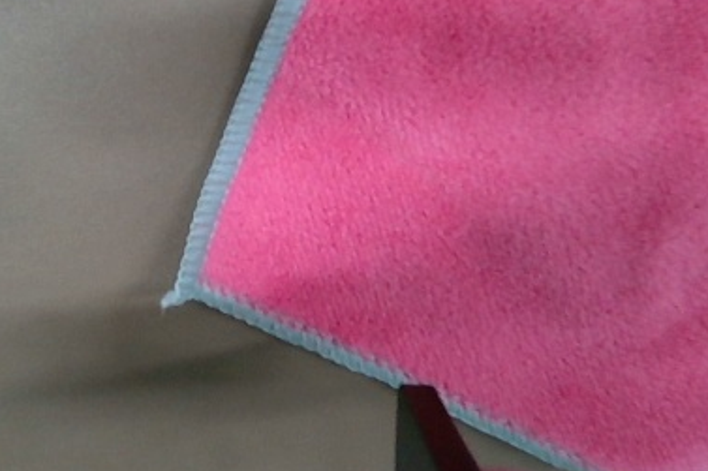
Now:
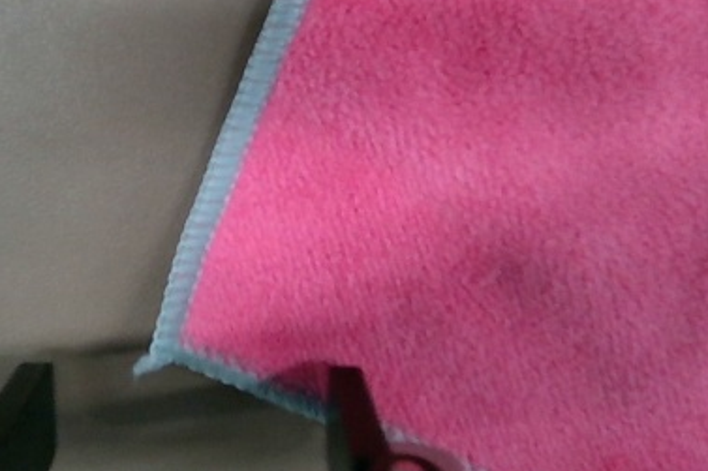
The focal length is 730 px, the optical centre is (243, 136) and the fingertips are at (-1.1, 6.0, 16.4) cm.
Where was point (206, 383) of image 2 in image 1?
[220, 317]
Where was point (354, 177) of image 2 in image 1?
[346, 143]
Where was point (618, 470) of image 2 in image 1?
[572, 396]
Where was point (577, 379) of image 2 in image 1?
[537, 319]
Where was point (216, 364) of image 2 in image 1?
[230, 302]
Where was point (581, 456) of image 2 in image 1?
[541, 385]
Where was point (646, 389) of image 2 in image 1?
[596, 326]
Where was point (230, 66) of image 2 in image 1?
[242, 49]
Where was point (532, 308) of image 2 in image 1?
[498, 256]
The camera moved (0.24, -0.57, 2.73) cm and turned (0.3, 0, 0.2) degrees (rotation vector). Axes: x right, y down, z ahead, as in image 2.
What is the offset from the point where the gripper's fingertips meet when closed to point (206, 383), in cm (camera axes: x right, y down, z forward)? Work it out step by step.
In image 1: (220, 317)
Lens distortion: small
With the camera's turn undone = (220, 317) rotated by (-0.3, 0, -0.2) degrees = (221, 321)
Parallax in y = 321 - 383 = -62 px
Pixels from centre = 321 - 136 = 185 px
Depth = (focal length * move down - pixels from centre * move ahead) / parallax = (730 * (-0.57) - 185 * 2.73) / (-62) = (-416.1 - 505.05) / (-62) = -921.15 / (-62) = 14.9 cm
Right of the camera = (x - centre x) * depth / focal length = (206 - 243) * 14.9 / 730 = -0.8 cm
Down from the camera = (y - centre y) * depth / focal length = (383 - 136) * 14.9 / 730 = 5.0 cm
Offset = (right, down, depth) - fingertips = (-0.8, 5.0, 14.9) - (-1.1, 6.0, 16.4) = (0.3, -1.0, -1.5) cm
Is that point where the fingertips would close? maybe
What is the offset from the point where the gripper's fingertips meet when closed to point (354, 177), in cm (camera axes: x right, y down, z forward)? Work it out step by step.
In image 1: (346, 143)
Lens distortion: small
With the camera's turn undone = (346, 143) rotated by (-0.3, 0, -0.2) degrees = (346, 146)
Parallax in y = 146 - 177 = -31 px
Pixels from centre = 146 - 136 = 10 px
Depth = (focal length * move down - pixels from centre * move ahead) / parallax = (730 * (-0.57) - 10 * 2.73) / (-31) = (-416.1 - 27.3) / (-31) = -443.4 / (-31) = 14.3 cm
Right of the camera = (x - centre x) * depth / focal length = (354 - 243) * 14.3 / 730 = 2.2 cm
Down from the camera = (y - centre y) * depth / focal length = (177 - 136) * 14.3 / 730 = 0.8 cm
Offset = (right, down, depth) - fingertips = (2.2, 0.8, 14.3) - (-1.1, 6.0, 16.4) = (3.3, -5.2, -2.1) cm
Is that point where the fingertips would close? no
